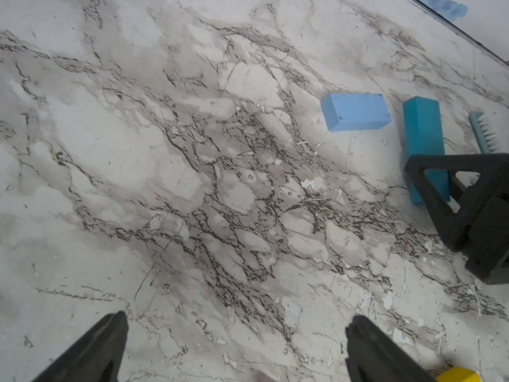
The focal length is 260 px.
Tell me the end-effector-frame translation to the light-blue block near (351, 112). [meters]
0.104 metres right; 0.037 metres up; 0.163 metres forward.
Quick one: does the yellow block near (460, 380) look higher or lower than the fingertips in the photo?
Lower.
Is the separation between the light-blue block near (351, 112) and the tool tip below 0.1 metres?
No.
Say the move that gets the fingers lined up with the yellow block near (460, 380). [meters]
0.154 metres right; 0.103 metres down.
